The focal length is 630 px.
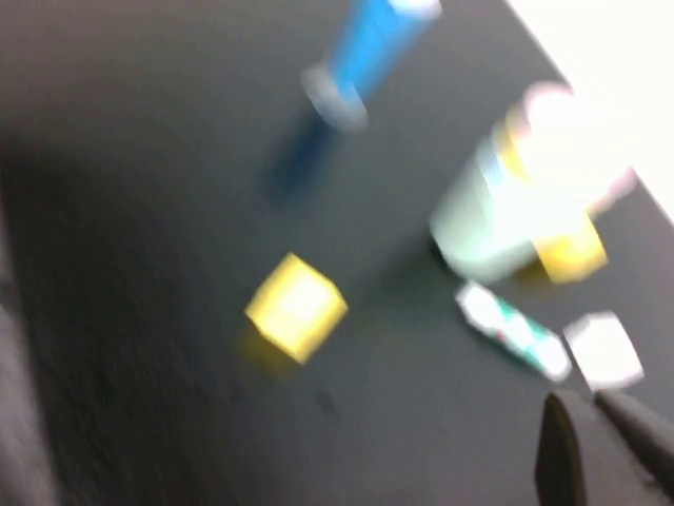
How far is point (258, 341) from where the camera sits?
13.96 inches

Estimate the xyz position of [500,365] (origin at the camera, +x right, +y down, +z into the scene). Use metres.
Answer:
(0.112, 0.068, 0.415)

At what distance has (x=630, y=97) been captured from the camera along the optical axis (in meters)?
0.56

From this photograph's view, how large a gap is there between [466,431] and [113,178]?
0.835 ft

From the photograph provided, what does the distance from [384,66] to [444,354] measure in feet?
0.81

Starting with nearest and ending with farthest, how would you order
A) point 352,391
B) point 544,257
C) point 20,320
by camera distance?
point 20,320
point 352,391
point 544,257

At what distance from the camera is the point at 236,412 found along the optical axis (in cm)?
32.8

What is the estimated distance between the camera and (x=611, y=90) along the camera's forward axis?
57.8 centimetres

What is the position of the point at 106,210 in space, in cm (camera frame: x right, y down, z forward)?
(-12.4, -2.8, 35.7)

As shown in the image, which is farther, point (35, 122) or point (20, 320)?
point (35, 122)

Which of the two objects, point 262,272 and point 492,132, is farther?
point 492,132

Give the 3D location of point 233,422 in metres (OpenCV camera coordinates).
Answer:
(-0.048, 0.082, 0.325)

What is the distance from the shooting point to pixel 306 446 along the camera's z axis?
335mm

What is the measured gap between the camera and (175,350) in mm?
331

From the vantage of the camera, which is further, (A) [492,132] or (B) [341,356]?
(A) [492,132]

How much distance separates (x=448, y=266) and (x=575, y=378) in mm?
114

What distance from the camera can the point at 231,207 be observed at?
39.3 cm

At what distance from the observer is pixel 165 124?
40.4 cm

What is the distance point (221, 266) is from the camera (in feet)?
1.21

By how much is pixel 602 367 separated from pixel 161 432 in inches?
12.10

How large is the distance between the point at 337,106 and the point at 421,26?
151mm

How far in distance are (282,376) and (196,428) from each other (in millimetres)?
56

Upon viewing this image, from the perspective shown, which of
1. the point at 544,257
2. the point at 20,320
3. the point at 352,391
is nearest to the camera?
the point at 20,320
